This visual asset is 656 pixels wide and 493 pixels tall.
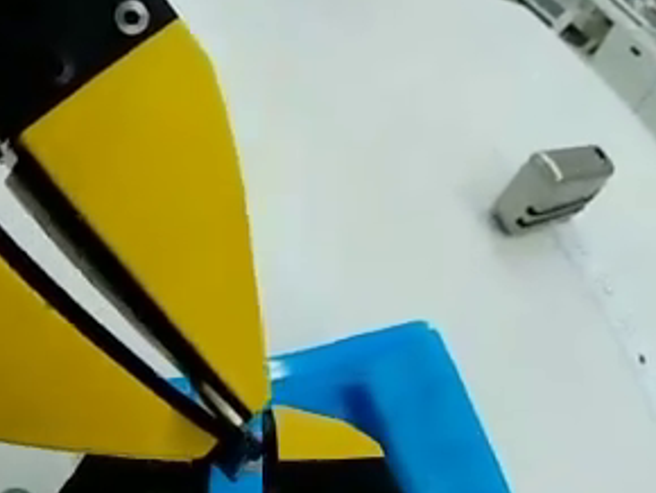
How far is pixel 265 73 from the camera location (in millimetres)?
358

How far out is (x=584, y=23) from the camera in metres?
2.132

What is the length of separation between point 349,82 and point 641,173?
0.491 metres

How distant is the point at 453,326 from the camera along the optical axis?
0.920ft

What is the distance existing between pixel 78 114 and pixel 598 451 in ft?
1.138

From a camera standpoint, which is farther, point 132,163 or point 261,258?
point 261,258

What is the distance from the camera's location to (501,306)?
30.7 centimetres

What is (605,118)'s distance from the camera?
0.659 meters

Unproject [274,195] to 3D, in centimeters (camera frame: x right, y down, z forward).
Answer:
(-3.2, -3.0, 28.4)

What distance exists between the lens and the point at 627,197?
51.1 cm

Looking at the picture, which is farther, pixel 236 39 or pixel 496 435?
pixel 236 39

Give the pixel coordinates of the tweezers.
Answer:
(102, 281)

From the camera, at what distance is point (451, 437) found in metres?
0.179

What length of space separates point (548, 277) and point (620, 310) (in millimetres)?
97

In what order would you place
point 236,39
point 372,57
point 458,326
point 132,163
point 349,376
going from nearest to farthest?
point 132,163
point 349,376
point 458,326
point 236,39
point 372,57

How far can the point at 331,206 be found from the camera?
0.979ft

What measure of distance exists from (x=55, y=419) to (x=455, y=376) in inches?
6.61

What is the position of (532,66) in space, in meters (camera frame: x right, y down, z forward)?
(0.324, -0.256, 0.648)
